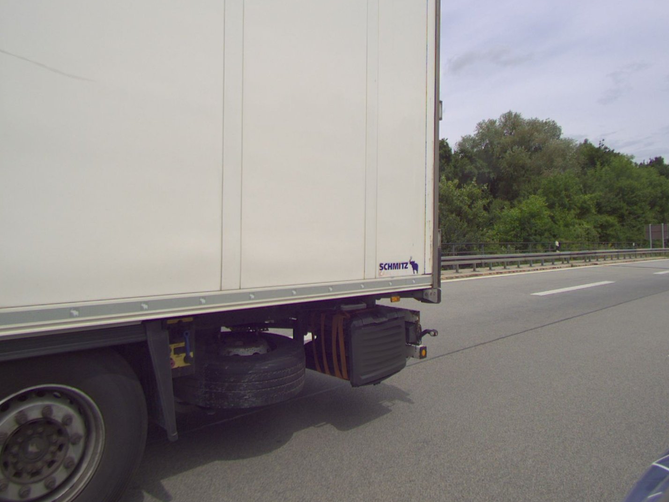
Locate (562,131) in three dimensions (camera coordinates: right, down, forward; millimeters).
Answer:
(29968, -15294, 64071)

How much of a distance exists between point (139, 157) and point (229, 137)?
0.56m

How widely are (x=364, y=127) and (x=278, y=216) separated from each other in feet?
3.41

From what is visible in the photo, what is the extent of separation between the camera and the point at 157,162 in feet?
7.45

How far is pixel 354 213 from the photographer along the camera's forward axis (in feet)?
10.8

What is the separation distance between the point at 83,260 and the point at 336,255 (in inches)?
64.7

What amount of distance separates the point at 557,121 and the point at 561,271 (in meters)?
51.7

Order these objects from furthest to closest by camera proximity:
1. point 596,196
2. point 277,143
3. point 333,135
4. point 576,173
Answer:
1. point 576,173
2. point 596,196
3. point 333,135
4. point 277,143

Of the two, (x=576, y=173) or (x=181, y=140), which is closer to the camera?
(x=181, y=140)

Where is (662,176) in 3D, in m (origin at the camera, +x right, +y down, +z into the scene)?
(35.30, -7.86, 53.45)

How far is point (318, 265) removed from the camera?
3.11 metres

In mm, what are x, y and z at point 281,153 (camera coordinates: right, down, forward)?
(-331, -582, 2859)

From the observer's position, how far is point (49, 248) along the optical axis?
1937 mm

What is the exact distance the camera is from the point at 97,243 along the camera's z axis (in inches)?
81.7

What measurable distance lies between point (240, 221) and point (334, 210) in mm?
772

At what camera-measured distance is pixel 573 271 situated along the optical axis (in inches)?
798

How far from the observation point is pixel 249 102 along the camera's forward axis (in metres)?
2.65

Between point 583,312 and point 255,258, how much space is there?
8419 mm

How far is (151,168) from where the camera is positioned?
2238 millimetres

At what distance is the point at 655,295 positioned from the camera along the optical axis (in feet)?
41.0

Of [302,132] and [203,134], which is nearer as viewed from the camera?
[203,134]

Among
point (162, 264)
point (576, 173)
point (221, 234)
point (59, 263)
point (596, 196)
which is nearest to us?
point (59, 263)

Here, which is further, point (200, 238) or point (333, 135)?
point (333, 135)
